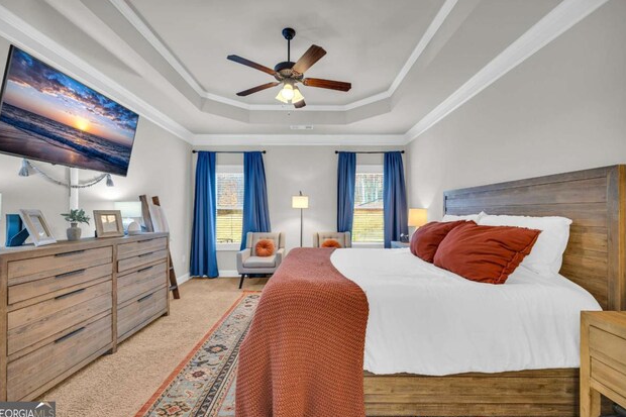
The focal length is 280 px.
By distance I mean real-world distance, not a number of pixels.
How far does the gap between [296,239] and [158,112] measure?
3.00m

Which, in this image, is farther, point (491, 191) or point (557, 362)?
point (491, 191)

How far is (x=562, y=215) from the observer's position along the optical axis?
1.94 meters

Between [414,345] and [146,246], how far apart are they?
105 inches

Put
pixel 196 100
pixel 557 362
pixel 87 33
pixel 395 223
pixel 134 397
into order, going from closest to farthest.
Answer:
pixel 557 362
pixel 134 397
pixel 87 33
pixel 196 100
pixel 395 223

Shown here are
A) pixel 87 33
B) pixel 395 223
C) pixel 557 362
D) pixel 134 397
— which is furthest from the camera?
pixel 395 223

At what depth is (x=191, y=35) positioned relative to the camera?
2699 millimetres

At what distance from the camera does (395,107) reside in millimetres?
3840

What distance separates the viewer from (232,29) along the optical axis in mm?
2622

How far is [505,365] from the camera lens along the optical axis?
151cm

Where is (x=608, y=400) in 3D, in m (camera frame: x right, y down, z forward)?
(1.55, 1.00, 1.47)

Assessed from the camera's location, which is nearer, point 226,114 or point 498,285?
point 498,285

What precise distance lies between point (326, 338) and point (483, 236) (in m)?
1.27

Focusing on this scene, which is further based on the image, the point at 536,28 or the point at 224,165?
the point at 224,165

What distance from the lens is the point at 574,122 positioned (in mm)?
1898

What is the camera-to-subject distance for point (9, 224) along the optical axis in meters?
1.96

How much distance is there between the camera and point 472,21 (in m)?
2.09

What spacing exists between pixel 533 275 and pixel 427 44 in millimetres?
2229

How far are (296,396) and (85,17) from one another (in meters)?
2.92

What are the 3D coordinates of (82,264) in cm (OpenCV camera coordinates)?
(-174, 42, 213)

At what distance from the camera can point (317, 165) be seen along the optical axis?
5.26 meters

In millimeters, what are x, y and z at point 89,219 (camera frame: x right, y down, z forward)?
(-2119, 105, 2682)

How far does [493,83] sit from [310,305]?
2.74 meters
